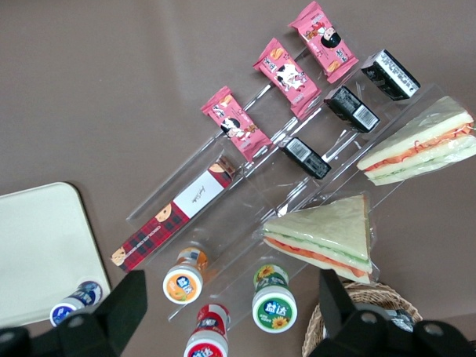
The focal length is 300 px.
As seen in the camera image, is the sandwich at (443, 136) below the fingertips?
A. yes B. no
B. no
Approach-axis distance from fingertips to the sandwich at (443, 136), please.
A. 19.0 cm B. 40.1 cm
A. 19.0 cm
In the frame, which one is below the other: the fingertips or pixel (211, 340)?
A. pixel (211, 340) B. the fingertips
A. pixel (211, 340)
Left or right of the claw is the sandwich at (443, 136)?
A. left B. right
B. right
